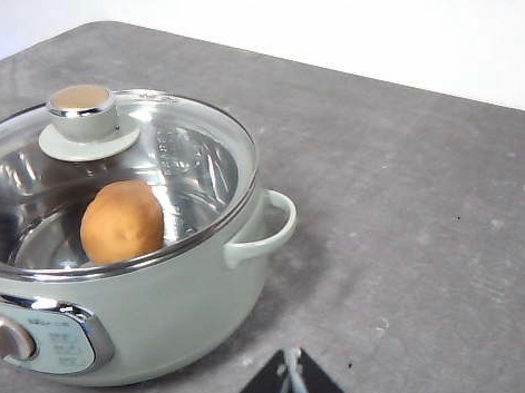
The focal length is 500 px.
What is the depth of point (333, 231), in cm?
54.2
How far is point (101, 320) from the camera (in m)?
0.32
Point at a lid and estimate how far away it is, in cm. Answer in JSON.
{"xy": [94, 179], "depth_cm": 43.6}
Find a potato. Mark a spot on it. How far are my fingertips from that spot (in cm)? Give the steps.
Where the fingertips would meet: pixel (290, 362), depth: about 13.4 cm
Potato: pixel (123, 220), depth: about 38.9 cm
Ahead = object depth - fingertip depth = 38.9 - 13.4 = 25.5 cm
Right of the fingertips: about -12.9 cm
Down from the fingertips: about -6.1 cm
Total distance = sqrt(ahead^2 + right^2 + down^2) = sqrt(25.5^2 + (-12.9)^2 + (-6.1)^2) = 29.2 cm
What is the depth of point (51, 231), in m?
0.44
